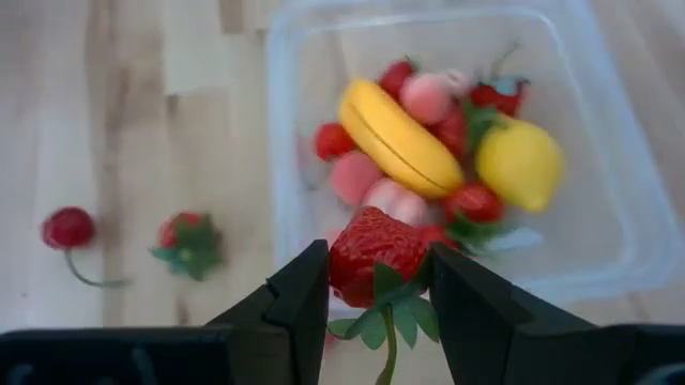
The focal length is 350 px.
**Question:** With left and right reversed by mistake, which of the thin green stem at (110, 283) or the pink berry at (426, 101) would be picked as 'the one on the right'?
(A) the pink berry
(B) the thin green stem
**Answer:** (B) the thin green stem

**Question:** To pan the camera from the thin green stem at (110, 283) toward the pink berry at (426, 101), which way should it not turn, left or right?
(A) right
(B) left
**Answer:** (B) left

